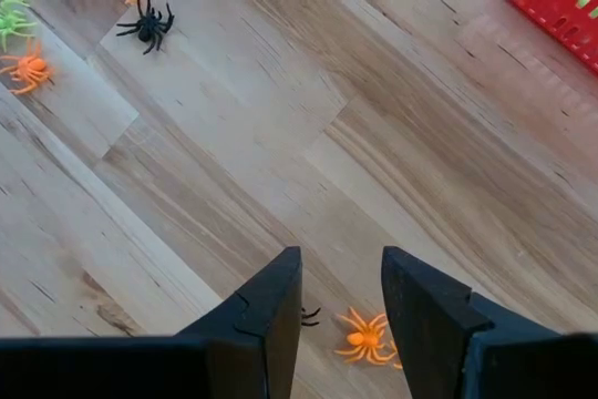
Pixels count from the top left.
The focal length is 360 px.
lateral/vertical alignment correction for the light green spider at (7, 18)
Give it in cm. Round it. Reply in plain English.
Adjust 20 cm to the left and 8 cm up.
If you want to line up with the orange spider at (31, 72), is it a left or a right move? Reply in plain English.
That's left.
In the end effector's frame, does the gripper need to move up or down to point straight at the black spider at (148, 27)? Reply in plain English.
To aim directly at the black spider at (148, 27), the end effector must shift, in its own frame, up.
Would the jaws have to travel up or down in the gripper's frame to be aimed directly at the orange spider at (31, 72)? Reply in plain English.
To aim directly at the orange spider at (31, 72), the end effector must shift, in its own frame, up.
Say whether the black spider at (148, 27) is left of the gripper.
yes
